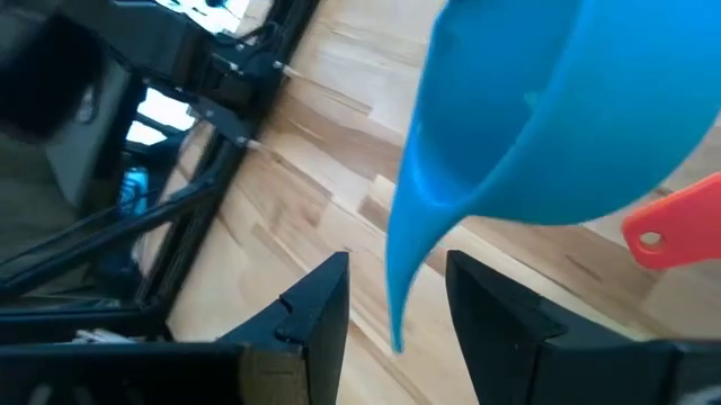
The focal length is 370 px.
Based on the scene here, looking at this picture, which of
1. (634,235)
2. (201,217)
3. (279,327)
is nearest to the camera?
(279,327)

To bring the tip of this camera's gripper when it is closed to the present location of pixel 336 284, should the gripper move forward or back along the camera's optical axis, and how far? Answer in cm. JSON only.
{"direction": "back", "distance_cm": 2.8}

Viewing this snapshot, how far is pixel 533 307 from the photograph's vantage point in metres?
0.071

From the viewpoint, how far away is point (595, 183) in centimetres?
6.8

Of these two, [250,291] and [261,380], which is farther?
[250,291]

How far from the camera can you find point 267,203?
0.462 meters

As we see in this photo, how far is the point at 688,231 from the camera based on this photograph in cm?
17.8

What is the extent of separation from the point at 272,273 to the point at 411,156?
359mm

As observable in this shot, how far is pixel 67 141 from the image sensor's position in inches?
32.50

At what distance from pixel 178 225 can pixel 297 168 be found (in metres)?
0.235

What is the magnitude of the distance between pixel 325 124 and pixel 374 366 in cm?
26.3

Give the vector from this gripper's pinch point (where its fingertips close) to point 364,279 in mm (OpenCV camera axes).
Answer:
(-14, 55, 243)

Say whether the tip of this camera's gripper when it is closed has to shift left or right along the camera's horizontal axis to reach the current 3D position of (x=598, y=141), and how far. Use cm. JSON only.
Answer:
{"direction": "right", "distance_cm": 2.9}

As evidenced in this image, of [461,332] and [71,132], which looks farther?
[71,132]

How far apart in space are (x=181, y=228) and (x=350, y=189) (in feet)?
1.003

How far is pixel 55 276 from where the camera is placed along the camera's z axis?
1.373ft

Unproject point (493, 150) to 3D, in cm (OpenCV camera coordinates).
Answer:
(3.4, -1.4, 9.8)

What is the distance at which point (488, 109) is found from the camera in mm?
101

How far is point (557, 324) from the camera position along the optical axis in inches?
2.54

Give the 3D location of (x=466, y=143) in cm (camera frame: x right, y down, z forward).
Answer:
(2.8, -1.7, 10.4)

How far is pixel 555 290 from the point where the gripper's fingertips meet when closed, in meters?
0.194

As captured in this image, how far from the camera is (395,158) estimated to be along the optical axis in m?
0.357

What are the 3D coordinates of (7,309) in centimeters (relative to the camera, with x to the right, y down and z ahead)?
(-41.2, 12.2, 41.6)

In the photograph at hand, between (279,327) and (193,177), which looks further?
(193,177)

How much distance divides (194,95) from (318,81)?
0.148 meters

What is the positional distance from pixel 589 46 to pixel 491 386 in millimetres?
67

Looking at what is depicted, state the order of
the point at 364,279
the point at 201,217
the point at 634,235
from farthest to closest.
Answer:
1. the point at 201,217
2. the point at 364,279
3. the point at 634,235
